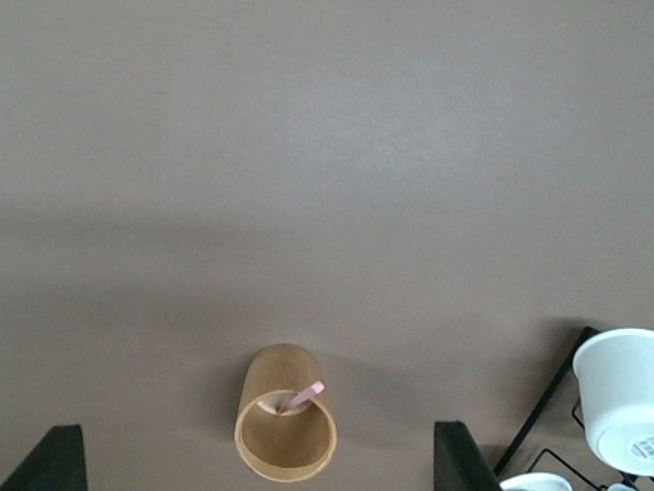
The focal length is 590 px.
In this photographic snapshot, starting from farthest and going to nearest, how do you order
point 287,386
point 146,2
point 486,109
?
point 486,109 > point 146,2 > point 287,386

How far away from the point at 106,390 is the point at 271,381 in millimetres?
204

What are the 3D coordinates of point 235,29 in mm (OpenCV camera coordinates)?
(-89, -209, 559)

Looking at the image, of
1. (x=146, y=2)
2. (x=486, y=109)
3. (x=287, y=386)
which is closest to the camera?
(x=287, y=386)

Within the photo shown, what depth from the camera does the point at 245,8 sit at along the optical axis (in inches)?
21.93

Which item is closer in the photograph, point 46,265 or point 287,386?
point 287,386

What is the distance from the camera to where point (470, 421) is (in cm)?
63.1

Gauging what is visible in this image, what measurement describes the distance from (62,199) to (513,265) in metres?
0.457

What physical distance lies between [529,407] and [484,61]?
1.173 ft

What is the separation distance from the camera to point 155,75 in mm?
560

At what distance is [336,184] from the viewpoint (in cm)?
58.7

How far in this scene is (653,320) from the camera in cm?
62.8

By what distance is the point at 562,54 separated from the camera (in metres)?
0.584

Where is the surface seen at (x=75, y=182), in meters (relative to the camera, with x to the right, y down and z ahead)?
(-0.247, -0.062, 0.569)

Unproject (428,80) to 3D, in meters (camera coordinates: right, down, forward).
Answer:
(0.099, -0.163, 0.579)

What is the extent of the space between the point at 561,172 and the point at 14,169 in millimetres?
543

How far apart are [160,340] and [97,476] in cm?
15.9

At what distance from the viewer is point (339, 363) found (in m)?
0.613

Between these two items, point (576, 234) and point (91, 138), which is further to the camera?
point (576, 234)

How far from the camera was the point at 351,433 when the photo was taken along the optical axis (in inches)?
24.57

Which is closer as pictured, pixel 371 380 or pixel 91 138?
pixel 91 138

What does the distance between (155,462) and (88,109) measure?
1.197 ft

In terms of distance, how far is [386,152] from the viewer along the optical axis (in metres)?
0.586
